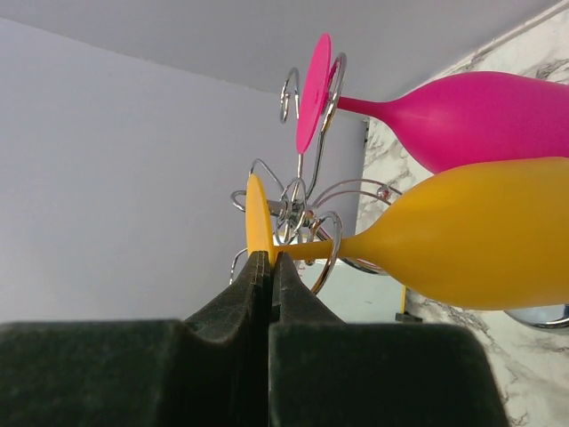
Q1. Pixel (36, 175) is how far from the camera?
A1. approx. 64.1 cm

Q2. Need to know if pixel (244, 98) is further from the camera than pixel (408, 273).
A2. yep

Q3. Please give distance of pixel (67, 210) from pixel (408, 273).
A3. approx. 68.8 cm

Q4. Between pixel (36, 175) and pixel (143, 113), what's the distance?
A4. approx. 23.1 cm

